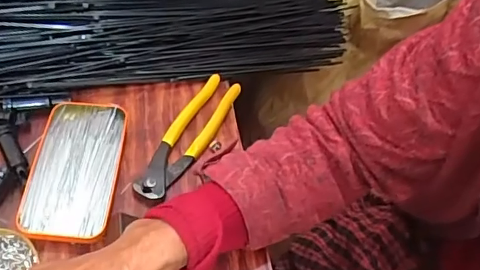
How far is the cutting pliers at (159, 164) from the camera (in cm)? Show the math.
Opposite edges: (235, 83), (147, 199)
True size across the line of sight ≈ 14.3 cm
Size in the image = sqrt((235 - 147)^2 + (199 - 83)^2) = 146 px
Focal length ≈ 480 px
Depth = focal length * true size / size in the image = 480 * 14.3 / 146 = 47.0 cm
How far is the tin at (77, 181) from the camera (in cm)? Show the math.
Opposite edges: (91, 103), (58, 241)
True size across the line of sight ≈ 13.0 cm
Size in the image = sqrt((91 - 58)^2 + (241 - 103)^2) = 142 px
Depth = focal length * true size / size in the image = 480 * 13.0 / 142 = 43.9 cm
